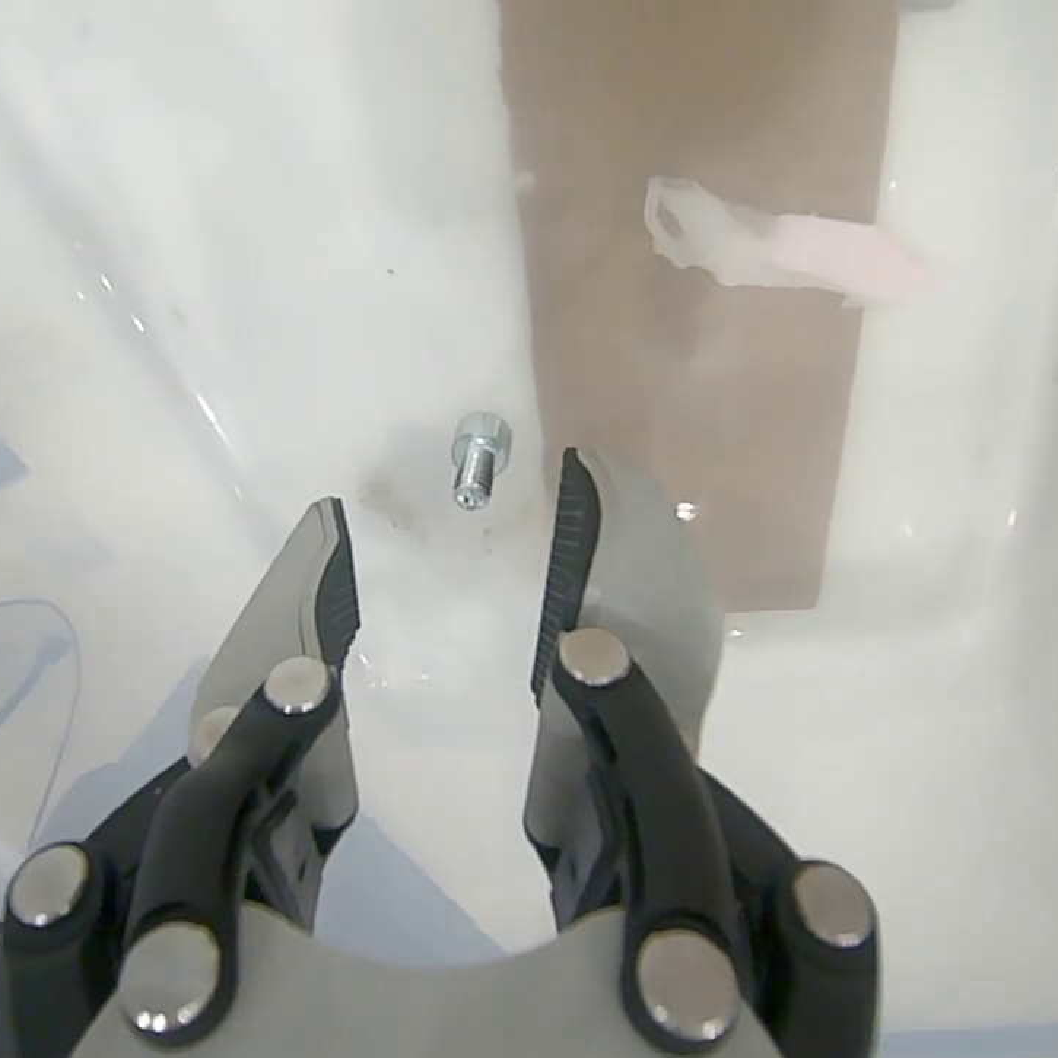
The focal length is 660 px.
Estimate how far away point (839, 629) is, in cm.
18.0
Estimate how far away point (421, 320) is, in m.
0.13
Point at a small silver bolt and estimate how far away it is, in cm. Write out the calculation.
Pixel: (472, 456)
Edges: (481, 412), (481, 510)
Size in pixels = 510 - 412 = 98 px
True size ≈ 2.2 cm
Distance from the camera = focal length × true size / size in pixels = 660 × 2.2 / 98 = 14.8 cm
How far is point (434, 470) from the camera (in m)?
0.15
